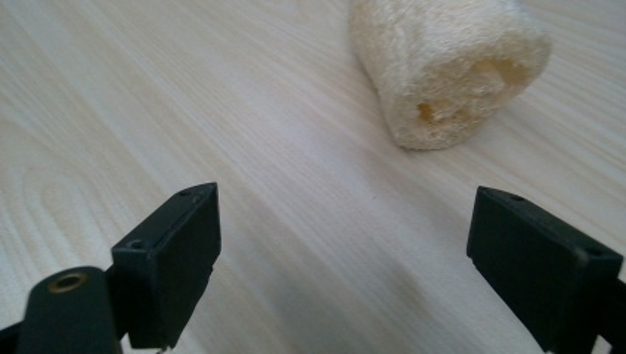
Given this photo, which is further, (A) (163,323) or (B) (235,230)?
(B) (235,230)

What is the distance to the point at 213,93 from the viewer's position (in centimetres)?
16.9

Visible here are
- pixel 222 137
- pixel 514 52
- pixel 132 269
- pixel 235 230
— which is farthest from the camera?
pixel 222 137

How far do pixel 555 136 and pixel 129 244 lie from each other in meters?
0.190

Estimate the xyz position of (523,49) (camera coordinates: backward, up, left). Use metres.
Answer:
(-0.110, 0.044, -0.073)

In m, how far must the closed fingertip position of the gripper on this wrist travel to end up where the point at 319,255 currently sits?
0.031

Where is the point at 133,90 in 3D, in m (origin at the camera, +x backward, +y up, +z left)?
(-0.169, 0.046, 0.094)

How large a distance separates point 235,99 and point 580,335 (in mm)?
157

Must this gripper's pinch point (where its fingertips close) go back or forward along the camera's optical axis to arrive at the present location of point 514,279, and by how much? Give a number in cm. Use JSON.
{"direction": "back", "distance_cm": 3.6}

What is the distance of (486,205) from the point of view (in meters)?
0.086

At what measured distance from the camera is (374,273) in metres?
0.126

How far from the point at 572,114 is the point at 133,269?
209 mm

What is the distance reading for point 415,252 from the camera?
13.0 cm

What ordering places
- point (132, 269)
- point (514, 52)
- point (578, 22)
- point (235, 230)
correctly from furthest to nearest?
1. point (578, 22)
2. point (235, 230)
3. point (514, 52)
4. point (132, 269)

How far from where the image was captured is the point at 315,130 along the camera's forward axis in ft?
0.521

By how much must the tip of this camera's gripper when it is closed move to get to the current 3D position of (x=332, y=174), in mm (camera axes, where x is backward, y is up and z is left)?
(-34, 7, 0)

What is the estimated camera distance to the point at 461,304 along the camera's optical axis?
12.1 cm

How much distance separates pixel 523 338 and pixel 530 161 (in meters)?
0.081

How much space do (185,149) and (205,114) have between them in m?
0.022

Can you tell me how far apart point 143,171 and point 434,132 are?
0.131 meters

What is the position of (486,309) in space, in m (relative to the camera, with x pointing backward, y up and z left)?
(-0.121, -0.050, -0.066)

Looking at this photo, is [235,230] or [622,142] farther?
[622,142]

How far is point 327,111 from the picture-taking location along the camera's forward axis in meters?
0.165

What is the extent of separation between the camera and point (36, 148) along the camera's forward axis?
150 mm

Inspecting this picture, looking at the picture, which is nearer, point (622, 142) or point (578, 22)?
point (622, 142)

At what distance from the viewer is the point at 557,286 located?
6.5 centimetres

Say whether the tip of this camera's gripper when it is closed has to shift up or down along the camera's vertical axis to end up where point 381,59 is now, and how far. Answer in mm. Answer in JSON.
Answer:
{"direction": "up", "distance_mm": 55}
